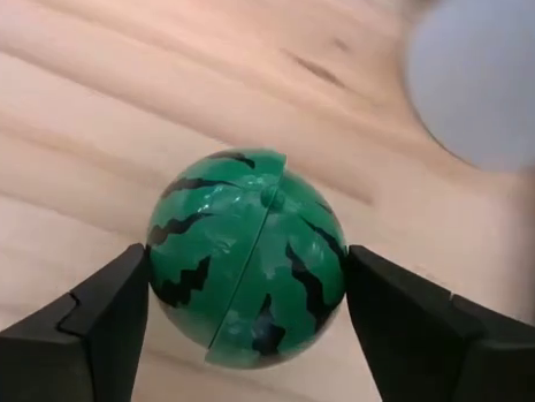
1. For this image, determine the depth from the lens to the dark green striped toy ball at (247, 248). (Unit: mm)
About 90 millimeters.
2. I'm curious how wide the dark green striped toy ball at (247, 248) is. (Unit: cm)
About 5.3 centimeters.
